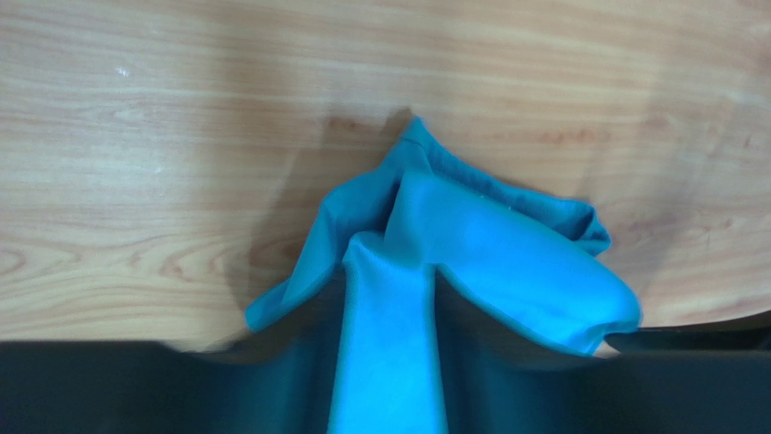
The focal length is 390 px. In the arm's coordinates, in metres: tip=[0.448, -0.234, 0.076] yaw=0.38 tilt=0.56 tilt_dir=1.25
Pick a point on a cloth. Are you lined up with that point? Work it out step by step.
Cloth: at (421, 216)
Going straight down, the gripper lands at: (351, 217)
Error right in the image: about 0.033 m
Error up in the image: about 0.000 m
Image right, in the arm's axes = (cos(yaw), sin(yaw)) = (cos(0.38), sin(0.38)) = (0.929, 0.371)
Image up, in the arm's axes = (-sin(yaw), cos(yaw)) = (-0.371, 0.929)
Move = error right * image right + error up * image up = 0.033 * (0.929, 0.371) + 0.000 * (-0.371, 0.929) = (0.031, 0.012) m
Goal = tip + move = (0.448, -0.234) + (0.031, 0.012) = (0.479, -0.222) m
Length of the move = sqrt(0.031^2 + 0.012^2) = 0.033 m
Lined up (within 0.02 m)? 0.033 >= 0.02, so no
